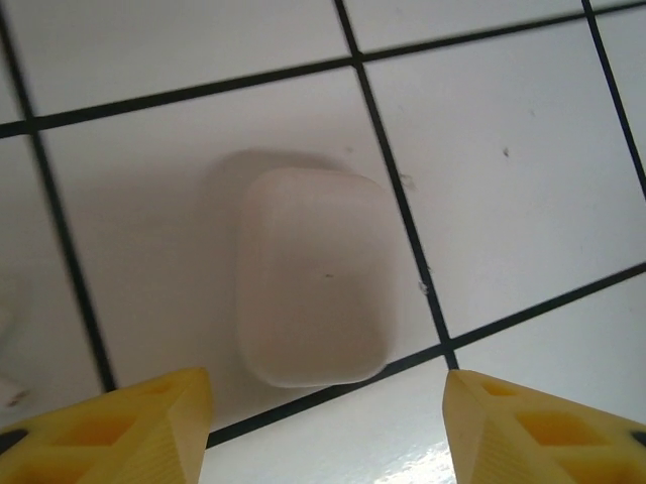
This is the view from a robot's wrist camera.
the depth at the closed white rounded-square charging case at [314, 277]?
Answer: 11 cm.
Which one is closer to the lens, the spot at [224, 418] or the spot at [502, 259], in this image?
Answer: The spot at [224, 418].
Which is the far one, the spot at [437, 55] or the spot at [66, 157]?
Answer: The spot at [437, 55].
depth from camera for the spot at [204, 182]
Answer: 12 cm.
